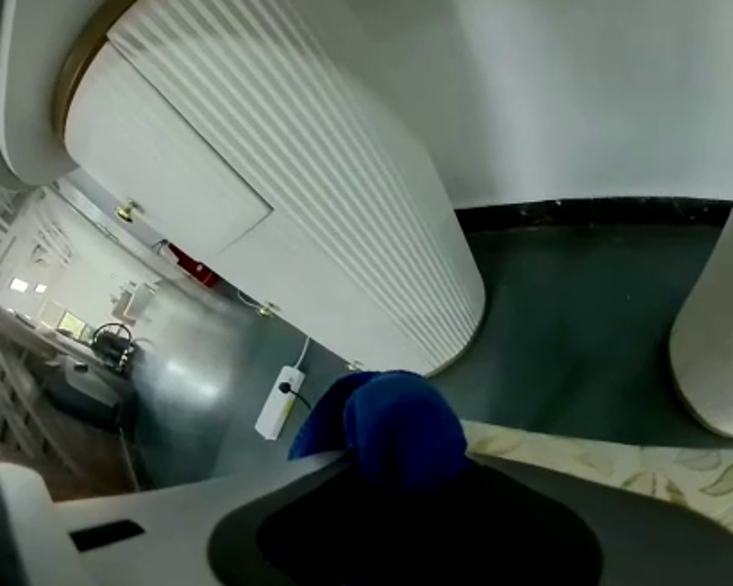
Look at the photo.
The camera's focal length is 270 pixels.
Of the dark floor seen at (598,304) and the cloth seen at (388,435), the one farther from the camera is the dark floor.
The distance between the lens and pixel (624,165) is 38.7 cm.
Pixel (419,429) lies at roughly 8.7 cm from the camera.
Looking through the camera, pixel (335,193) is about 29.6 cm away.
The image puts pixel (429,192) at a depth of 39.0 cm.
